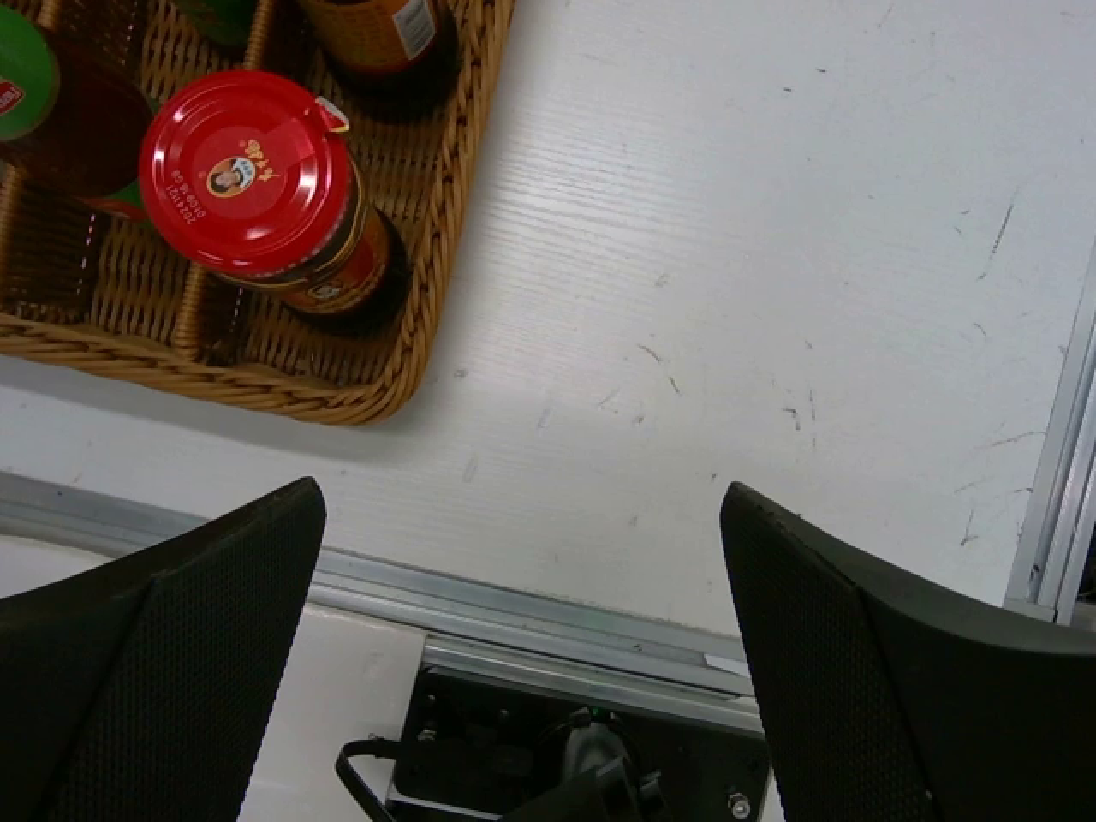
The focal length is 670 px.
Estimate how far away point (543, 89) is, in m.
0.355
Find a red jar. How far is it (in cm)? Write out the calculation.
Pixel: (252, 187)
Opposite edges: (241, 285), (330, 105)
Span in the image = √((330 − 241)² + (285 − 105)²) = 201 px
Actual span ≈ 6.4 cm
Distance = focal length × actual span ÷ span in the image = 670 × 6.4 ÷ 201 = 21.3 cm
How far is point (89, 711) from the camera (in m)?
0.074
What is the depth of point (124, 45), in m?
0.329
